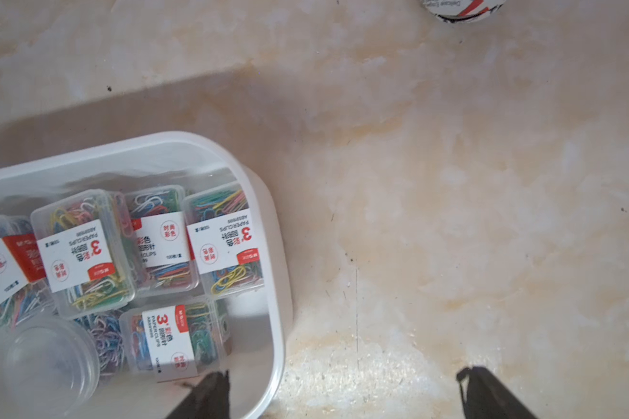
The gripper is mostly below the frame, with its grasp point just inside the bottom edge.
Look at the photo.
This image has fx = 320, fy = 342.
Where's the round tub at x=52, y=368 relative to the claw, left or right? Left, I think.
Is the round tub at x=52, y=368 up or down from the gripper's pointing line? The gripper should go down.
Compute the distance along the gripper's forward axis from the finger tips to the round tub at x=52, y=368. I'd say 7.9 centimeters.
